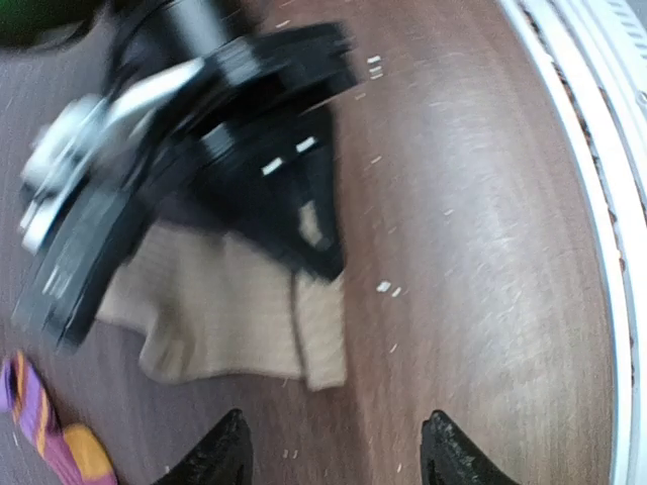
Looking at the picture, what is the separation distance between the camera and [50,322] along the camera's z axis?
0.066 m

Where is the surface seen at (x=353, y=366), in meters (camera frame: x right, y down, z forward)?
(0.011, 0.059, 0.171)

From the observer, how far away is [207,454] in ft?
0.217

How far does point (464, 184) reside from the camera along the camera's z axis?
171 mm

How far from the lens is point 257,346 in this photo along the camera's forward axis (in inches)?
7.11

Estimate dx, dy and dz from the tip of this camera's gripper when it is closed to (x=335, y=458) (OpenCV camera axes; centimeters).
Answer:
(0.1, 6.1, 7.3)

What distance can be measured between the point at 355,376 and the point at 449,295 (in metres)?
0.064

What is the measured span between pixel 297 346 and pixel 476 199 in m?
0.124

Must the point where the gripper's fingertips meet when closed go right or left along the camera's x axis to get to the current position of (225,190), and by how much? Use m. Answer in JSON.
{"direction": "left", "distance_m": 0.038}

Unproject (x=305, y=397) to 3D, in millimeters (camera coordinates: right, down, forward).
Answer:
(-14, 78, 173)

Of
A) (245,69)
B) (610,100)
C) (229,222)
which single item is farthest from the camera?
(610,100)

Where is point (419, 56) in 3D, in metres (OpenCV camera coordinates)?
(0.054, -0.123, 0.185)

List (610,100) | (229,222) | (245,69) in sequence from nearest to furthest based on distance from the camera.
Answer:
(245,69)
(229,222)
(610,100)

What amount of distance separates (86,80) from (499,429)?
0.431m

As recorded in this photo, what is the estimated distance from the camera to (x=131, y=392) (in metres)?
0.193

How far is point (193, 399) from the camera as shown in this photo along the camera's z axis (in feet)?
0.604

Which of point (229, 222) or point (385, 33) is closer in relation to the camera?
point (229, 222)

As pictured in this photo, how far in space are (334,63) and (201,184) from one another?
0.212 feet

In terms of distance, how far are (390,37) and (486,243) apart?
0.470ft

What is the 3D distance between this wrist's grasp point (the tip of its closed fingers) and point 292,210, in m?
0.080

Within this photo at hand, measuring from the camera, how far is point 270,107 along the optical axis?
0.110 meters

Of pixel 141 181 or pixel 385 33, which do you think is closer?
pixel 141 181

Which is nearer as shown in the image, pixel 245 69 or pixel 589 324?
pixel 245 69

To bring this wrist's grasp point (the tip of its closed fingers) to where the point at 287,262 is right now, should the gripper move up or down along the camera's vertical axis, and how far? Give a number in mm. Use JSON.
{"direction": "up", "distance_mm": 49}

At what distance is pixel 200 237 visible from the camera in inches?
7.60

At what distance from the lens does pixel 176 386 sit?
0.187 m

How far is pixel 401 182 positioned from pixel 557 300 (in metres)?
0.108
